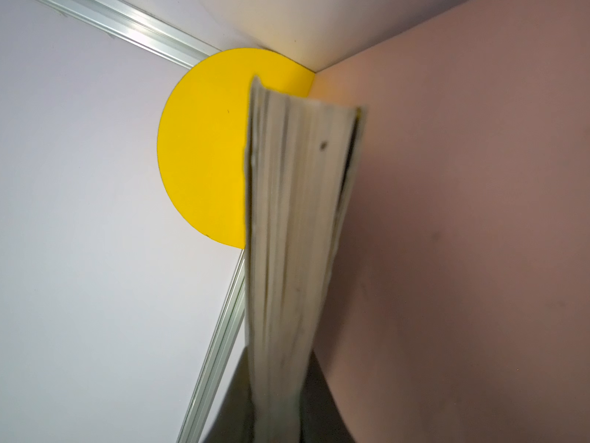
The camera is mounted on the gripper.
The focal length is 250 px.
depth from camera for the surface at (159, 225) Close to 0.357 m.
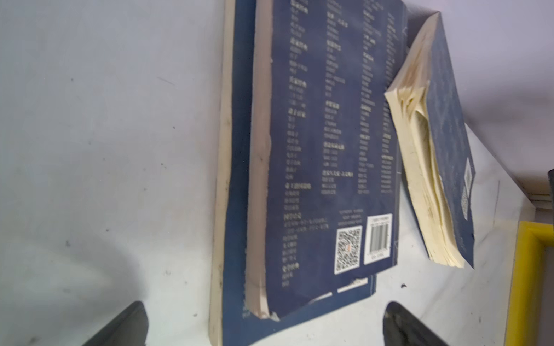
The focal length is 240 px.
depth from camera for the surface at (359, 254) Close to 0.152 m.
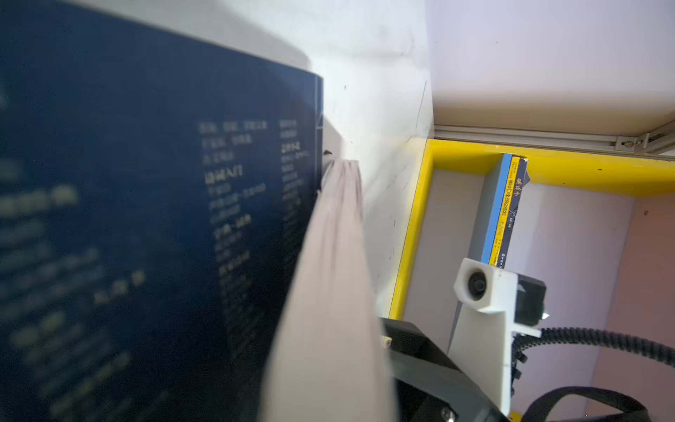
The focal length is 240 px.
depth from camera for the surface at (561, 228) Close to 0.529 m.
